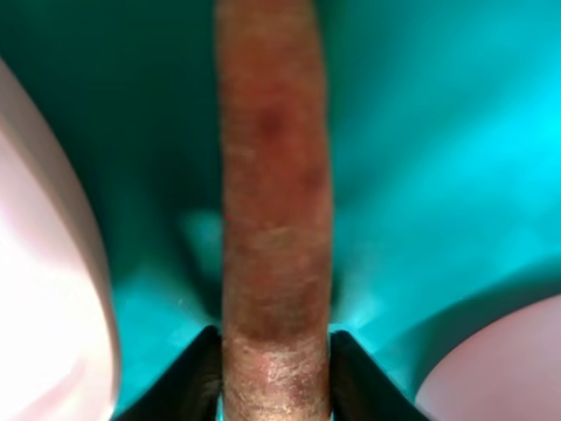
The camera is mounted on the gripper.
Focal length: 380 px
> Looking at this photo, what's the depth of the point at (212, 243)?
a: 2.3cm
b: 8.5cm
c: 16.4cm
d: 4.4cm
b
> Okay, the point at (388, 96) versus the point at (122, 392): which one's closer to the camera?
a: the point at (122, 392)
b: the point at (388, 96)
b
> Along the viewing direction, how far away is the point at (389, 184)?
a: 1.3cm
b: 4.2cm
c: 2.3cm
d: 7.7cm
d
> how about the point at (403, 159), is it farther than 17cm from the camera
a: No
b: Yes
a
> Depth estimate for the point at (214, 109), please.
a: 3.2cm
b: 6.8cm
b
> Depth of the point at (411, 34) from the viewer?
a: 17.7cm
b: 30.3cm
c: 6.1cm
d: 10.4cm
c
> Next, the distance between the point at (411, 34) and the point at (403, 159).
2.3cm.
